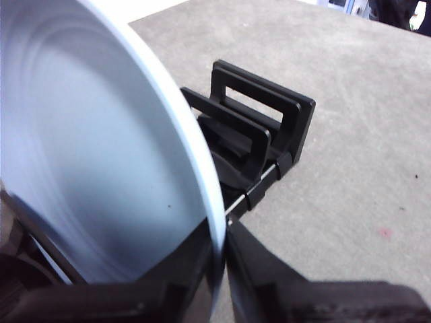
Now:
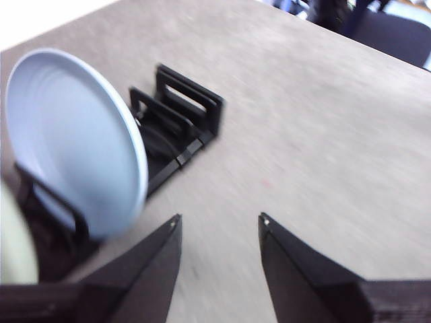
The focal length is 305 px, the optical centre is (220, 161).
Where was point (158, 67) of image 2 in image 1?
[215, 63]
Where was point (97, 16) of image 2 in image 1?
[139, 25]
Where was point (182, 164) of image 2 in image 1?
[251, 201]
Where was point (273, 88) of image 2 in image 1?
[362, 98]
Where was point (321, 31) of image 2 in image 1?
[408, 35]
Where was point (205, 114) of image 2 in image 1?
[281, 126]
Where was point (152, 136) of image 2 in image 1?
hidden
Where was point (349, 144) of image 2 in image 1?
out of view
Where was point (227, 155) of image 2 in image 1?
[314, 186]
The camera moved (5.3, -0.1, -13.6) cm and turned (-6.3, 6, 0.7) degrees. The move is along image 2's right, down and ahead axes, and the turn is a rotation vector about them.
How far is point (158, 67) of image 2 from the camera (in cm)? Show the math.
In image 1: (215, 63)
Lens distortion: small
Without the rotation = (215, 63) rotated by (6.3, -6, -0.7) degrees = (180, 24)
Disparity in y = 24 - 67 = -43 px
Pixels from centre = 24 - 161 = -137 px
Depth = (focal length · move down - pixels from centre · move ahead) / disparity = (305 · (-0.1) - (-137) · (-13.6)) / (-43) = (-30.5 - 1863.2) / (-43) = -1893.7 / (-43) = 44.0 cm
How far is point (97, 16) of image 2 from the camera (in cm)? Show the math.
In image 1: (139, 25)
Lens distortion: small
Without the rotation = (139, 25) rotated by (6.3, -6, -0.7) degrees = (96, -22)
Disparity in y = -22 - 16 = -38 px
Pixels from centre = -22 - 161 = -183 px
Depth = (focal length · move down - pixels from centre · move ahead) / disparity = (305 · (-0.1) - (-183) · (-13.6)) / (-38) = (-30.5 - 2488.8) / (-38) = -2519.3 / (-38) = 66.3 cm
